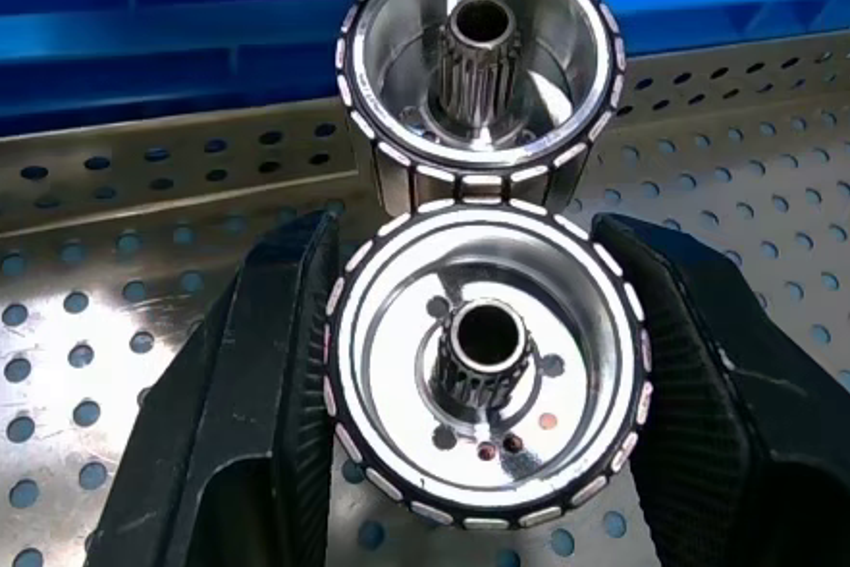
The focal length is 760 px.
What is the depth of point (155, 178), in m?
0.189
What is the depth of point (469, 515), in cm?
7.1
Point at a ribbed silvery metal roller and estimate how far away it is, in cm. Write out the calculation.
Location: (480, 56)
Endpoints: (338, 83), (621, 76)
Apparent size = √((621 - 338)² + (83 - 76)²) = 283 px
Real size ≈ 3.5 cm
Depth = focal length × real size / apparent size = 760 × 3.5 / 283 = 9.4 cm
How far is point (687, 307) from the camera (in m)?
0.076
